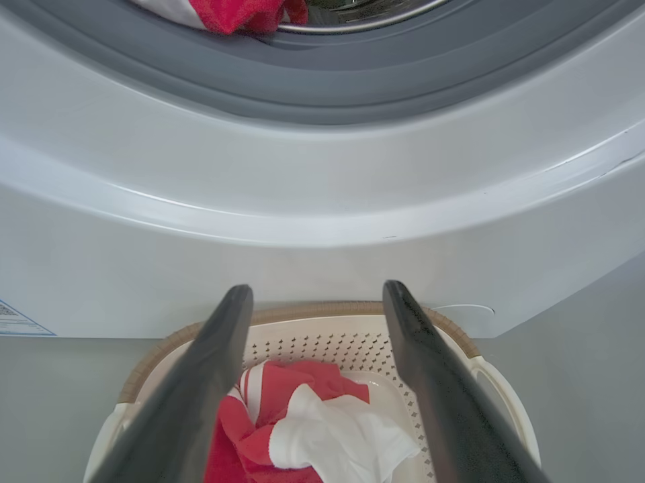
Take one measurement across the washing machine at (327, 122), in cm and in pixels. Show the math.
Real size ≈ 19.9 cm
Edges: (327, 24), (327, 300)
Size in the image = 300 - 24 = 276 px
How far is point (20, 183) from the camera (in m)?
0.159
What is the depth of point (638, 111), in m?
0.157
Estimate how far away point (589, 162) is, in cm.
17.5
